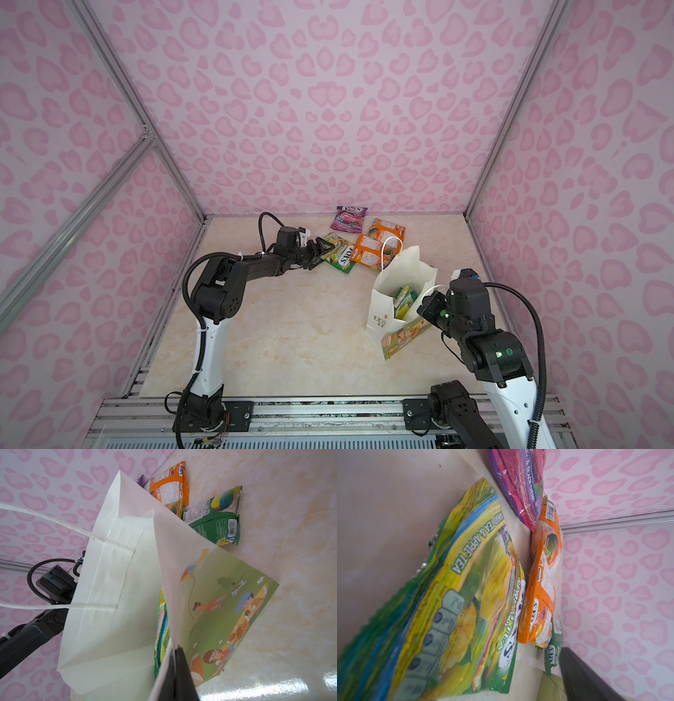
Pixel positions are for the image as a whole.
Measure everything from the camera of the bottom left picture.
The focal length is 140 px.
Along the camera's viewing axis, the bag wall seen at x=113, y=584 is 20.2 centimetres out.
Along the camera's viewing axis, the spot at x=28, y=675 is 63.3 centimetres out.
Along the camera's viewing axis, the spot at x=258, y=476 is 30.9 centimetres out.
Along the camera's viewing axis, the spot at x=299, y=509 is 25.5 centimetres out.
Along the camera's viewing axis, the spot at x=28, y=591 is 75.1 centimetres out.
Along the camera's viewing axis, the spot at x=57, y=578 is 39.9 centimetres out.
